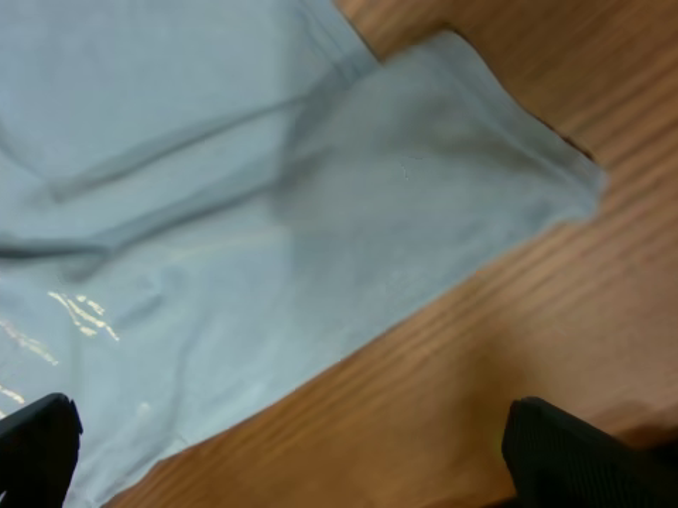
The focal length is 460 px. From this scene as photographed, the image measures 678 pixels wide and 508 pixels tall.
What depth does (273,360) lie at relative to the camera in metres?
0.280

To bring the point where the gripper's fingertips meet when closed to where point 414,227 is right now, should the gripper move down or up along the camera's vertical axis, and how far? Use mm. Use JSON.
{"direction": "up", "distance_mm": 47}

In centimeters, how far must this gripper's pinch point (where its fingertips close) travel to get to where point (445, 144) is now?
15.1

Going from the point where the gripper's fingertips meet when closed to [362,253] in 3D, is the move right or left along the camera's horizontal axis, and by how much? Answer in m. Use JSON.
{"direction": "right", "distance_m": 0.021}

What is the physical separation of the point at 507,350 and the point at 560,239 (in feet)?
0.234

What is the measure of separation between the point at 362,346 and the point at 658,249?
0.151m

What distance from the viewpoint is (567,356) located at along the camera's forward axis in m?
0.262

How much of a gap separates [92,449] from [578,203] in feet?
1.232

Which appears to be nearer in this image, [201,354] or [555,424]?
[555,424]

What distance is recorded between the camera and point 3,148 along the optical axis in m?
0.221

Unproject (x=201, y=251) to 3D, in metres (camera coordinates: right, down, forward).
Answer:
(-0.075, -0.001, 0.243)

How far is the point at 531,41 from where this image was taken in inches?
7.29

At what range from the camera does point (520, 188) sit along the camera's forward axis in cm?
21.5

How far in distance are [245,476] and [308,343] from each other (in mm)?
149

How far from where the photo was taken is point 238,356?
28.1cm

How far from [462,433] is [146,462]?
0.240 m

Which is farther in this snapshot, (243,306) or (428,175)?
(243,306)

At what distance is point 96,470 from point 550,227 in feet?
1.251

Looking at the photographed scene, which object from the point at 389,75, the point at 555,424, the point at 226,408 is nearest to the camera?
the point at 555,424

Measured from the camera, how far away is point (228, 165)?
21.8 centimetres

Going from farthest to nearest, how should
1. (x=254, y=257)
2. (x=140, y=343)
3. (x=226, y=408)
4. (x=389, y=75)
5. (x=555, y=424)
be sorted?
(x=226, y=408), (x=140, y=343), (x=254, y=257), (x=389, y=75), (x=555, y=424)

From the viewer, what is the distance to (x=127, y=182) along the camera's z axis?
226 mm

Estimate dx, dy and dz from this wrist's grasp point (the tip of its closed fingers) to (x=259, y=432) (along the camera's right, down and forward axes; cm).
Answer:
(-4.6, 9.1, 22.2)

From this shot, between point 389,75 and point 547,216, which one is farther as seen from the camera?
point 547,216

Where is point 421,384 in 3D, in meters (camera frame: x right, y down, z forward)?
(0.049, 0.078, 0.281)

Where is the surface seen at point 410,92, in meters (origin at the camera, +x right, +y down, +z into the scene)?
(0.029, -0.068, 0.197)

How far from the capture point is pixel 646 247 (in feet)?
0.742
